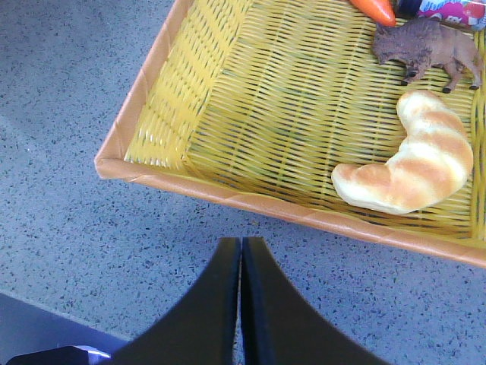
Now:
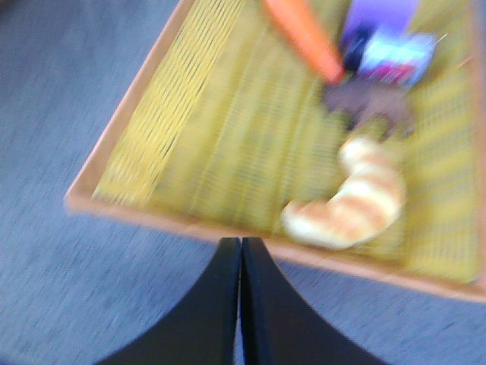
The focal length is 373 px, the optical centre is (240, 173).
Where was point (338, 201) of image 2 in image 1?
[396, 165]
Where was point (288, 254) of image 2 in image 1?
[340, 230]
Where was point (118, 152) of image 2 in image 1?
[148, 111]
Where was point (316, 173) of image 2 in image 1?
[368, 131]
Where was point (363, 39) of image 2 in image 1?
out of view
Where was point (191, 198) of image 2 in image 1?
[228, 160]
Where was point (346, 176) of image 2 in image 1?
[405, 134]
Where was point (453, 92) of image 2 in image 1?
out of view
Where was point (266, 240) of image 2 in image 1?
[314, 214]
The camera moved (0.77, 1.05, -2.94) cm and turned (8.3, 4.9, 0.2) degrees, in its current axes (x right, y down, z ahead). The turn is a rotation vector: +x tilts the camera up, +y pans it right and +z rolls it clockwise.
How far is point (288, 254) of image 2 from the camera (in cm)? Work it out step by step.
Same point in image 1: (340, 230)
Lens distortion: small
Without the rotation = (340, 230) rotated by (-8.3, -4.9, -0.2) degrees = (309, 285)
Disparity in y = 285 - 254 = 31 px
Pixels from centre = 285 - 173 = 112 px
Depth = (focal length · move down - pixels from centre · move ahead) / disparity = (373 · 1.05 - 112 · (-2.94)) / 31 = (391.65 - (-329.28)) / 31 = 720.93 / 31 = 23.3 cm
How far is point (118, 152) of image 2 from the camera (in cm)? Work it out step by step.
Same point in image 1: (148, 111)
Lens distortion: small
Without the rotation = (148, 111) rotated by (-8.3, -4.9, -0.2) degrees = (115, 165)
Disparity in y = 165 - 152 = 13 px
Pixels from centre = 165 - 173 = -8 px
Depth = (focal length · move down - pixels from centre · move ahead) / disparity = (373 · 1.05 - (-8) · (-2.94)) / 13 = (391.65 - 23.52) / 13 = 368.13 / 13 = 28.3 cm
